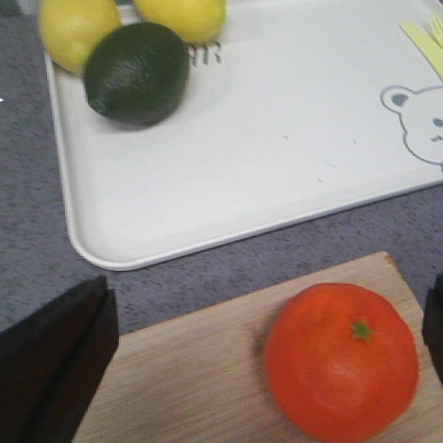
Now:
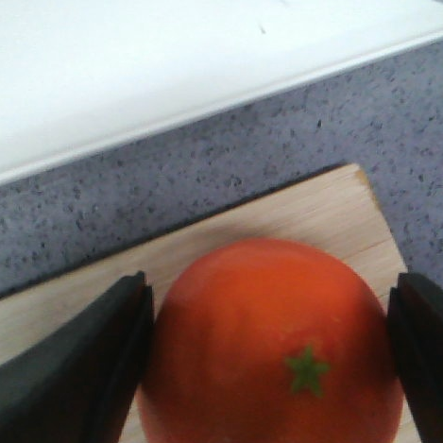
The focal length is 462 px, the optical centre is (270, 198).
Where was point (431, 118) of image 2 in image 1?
[436, 231]
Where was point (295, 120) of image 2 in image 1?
[342, 230]
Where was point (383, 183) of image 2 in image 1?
[406, 269]
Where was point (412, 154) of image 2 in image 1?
[425, 252]
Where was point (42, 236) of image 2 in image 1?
[183, 294]
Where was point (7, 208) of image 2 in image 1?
[163, 277]
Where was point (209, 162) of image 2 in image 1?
[287, 254]
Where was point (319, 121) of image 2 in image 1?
[359, 231]
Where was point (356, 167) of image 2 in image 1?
[386, 253]
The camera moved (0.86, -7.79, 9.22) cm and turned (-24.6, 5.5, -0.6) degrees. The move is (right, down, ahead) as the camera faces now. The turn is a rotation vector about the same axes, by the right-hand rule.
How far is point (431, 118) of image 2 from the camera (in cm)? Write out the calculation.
In image 1: (436, 231)
Lens distortion: small
Corrected for the turn = (436, 231) rotated by (24.6, -5.5, 0.6) degrees = (396, 29)
Shift in y = 29 - 118 = -89 px
Pixels from centre = 29 - 198 = -169 px
Depth = (focal length * move down - pixels from centre * move ahead) / shift = (462 * (-7.79) - (-169) * 9.22) / (-89) = (-3598.98 - (-1558.18)) / (-89) = -2040.8 / (-89) = 22.9 cm
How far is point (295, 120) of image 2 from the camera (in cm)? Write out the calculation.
In image 1: (342, 230)
Lens distortion: small
Corrected for the turn = (342, 230) rotated by (24.6, -5.5, 0.6) degrees = (300, 25)
Shift in y = 25 - 120 = -95 px
Pixels from centre = 25 - 198 = -173 px
Depth = (focal length * move down - pixels from centre * move ahead) / shift = (462 * (-7.79) - (-173) * 9.22) / (-95) = (-3598.98 - (-1595.06)) / (-95) = -2003.92 / (-95) = 21.1 cm
